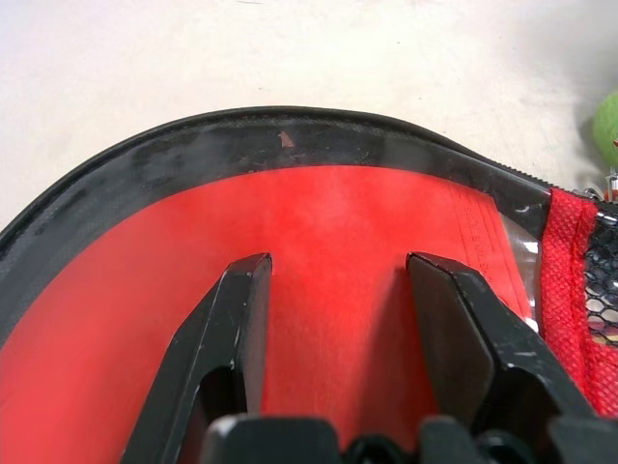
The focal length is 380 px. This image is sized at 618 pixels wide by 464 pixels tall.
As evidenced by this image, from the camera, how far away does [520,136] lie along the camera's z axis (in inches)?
5.67

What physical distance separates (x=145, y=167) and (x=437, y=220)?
0.100m

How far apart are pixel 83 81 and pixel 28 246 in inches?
4.24

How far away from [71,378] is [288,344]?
0.057 meters

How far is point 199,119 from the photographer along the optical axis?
13.7cm

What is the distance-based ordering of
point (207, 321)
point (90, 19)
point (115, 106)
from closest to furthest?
point (207, 321)
point (115, 106)
point (90, 19)

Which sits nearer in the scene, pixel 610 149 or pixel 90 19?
pixel 610 149

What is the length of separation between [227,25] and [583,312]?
208 millimetres

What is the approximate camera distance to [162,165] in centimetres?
13.3

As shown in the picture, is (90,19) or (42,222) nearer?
(42,222)

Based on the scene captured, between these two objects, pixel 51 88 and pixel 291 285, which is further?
pixel 51 88

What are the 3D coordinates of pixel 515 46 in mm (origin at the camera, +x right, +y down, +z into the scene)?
(95, -86, 173)

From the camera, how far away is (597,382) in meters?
0.084

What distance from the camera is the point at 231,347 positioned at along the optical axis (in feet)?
0.207

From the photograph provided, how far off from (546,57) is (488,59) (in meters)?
0.025

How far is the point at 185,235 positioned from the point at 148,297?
0.073ft

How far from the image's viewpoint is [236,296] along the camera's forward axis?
0.240ft

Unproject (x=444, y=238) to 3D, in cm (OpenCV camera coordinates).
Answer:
(4.1, 0.1, 11.4)

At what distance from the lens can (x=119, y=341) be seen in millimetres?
102

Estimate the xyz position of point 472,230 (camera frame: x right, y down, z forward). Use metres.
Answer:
(0.049, -0.001, 0.114)

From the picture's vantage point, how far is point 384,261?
11.0cm

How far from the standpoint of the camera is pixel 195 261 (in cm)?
11.5

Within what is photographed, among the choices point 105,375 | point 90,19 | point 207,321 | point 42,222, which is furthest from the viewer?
point 90,19
